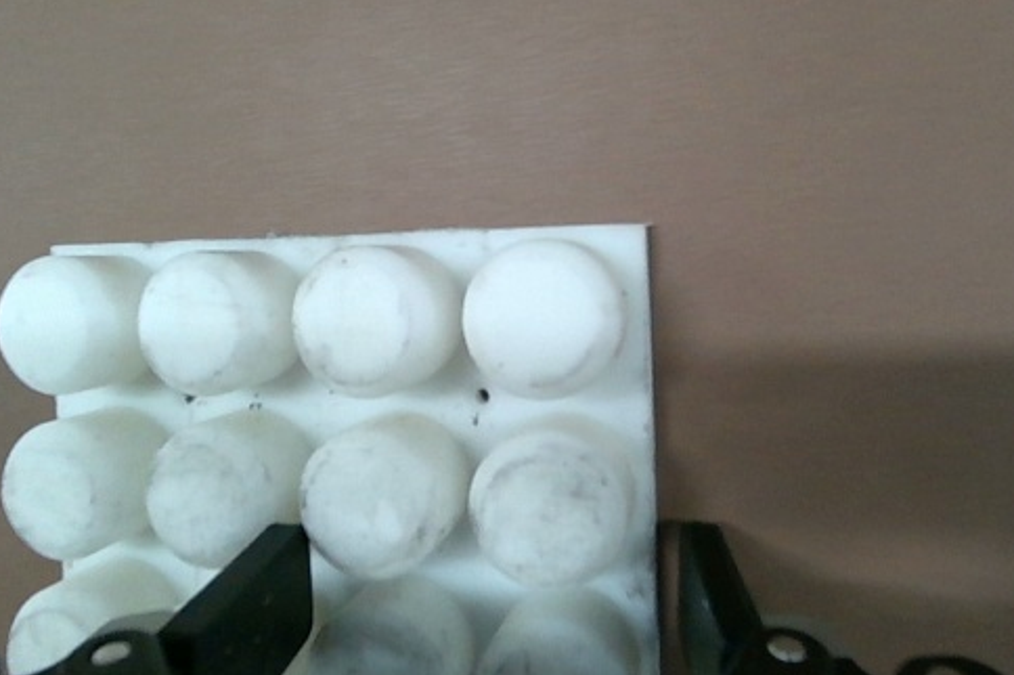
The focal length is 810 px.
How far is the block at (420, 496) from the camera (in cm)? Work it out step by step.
Physical size: about 12.5 cm
Edges: (5, 507), (654, 490)
Apparent size = sqrt((654 - 5)^2 + (507 - 490)^2) = 649 px
Depth = focal length * physical size / apparent size = 810 * 12.5 / 649 = 15.6 cm
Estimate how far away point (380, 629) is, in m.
0.143
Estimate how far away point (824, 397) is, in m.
0.151
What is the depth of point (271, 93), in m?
0.174
